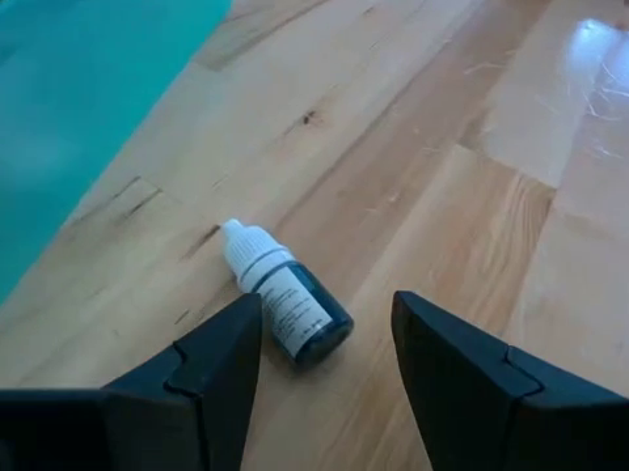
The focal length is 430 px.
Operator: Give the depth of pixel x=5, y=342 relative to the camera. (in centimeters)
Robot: 10.6
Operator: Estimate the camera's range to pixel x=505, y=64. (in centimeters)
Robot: 23.9
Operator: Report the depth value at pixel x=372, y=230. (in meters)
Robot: 0.149
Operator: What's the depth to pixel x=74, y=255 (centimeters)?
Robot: 12.6
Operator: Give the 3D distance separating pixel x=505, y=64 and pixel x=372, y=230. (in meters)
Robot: 0.155
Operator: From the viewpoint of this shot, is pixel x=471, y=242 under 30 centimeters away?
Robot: yes
